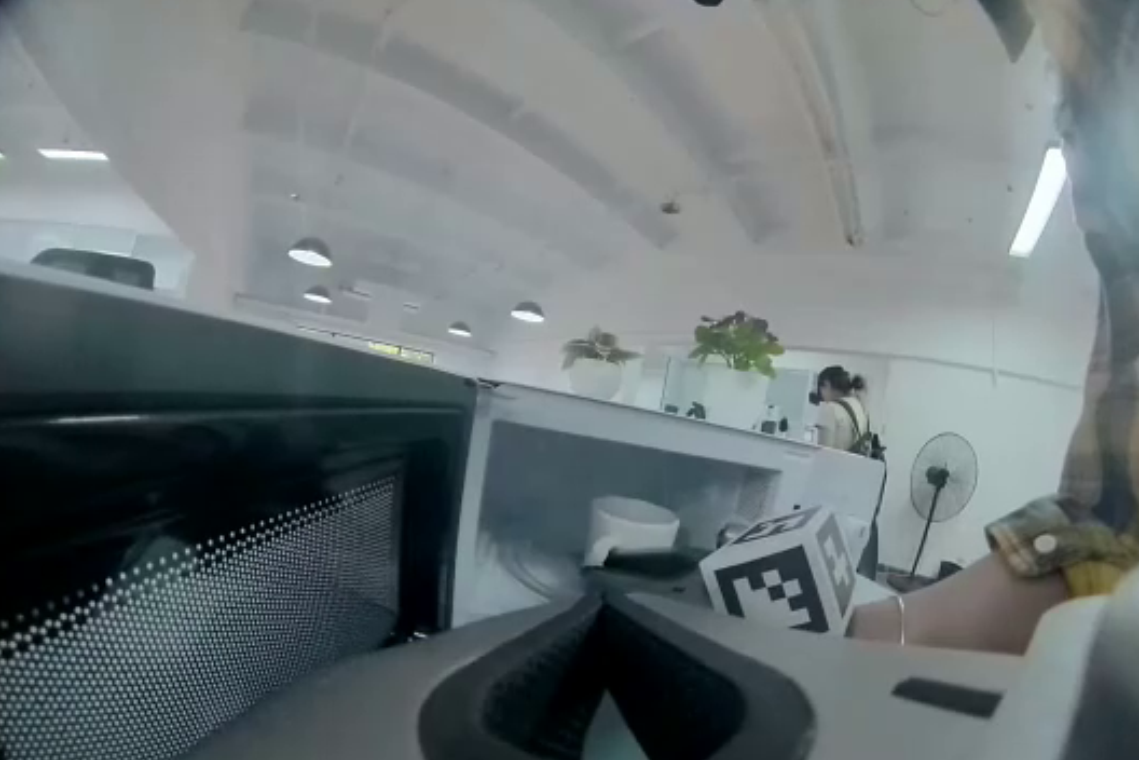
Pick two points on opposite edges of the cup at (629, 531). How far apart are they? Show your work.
Actual size ≈ 8.9 cm
Edges: (589, 531), (676, 531)
Size in pixels = 676 − 589 = 87 px
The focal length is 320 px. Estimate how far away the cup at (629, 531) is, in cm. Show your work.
Distance from the camera = focal length × actual size / size in pixels = 320 × 8.9 / 87 = 32.7 cm
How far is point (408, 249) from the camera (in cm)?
428.6
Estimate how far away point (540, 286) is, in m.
5.34
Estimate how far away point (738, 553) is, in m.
0.16
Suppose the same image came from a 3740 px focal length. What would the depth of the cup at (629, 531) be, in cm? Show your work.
Distance from the camera = focal length × actual size / size in pixels = 3740 × 8.9 / 87 = 382.6 cm
